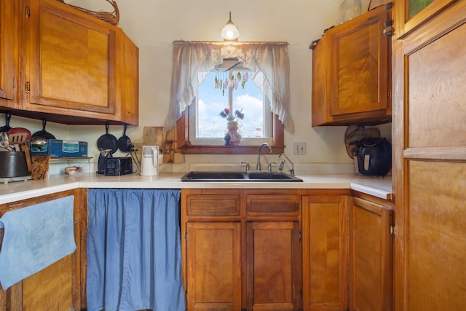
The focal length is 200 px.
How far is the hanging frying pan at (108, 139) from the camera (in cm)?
183.8
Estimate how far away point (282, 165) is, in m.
1.784
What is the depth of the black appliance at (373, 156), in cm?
151.7
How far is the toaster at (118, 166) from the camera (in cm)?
160.1
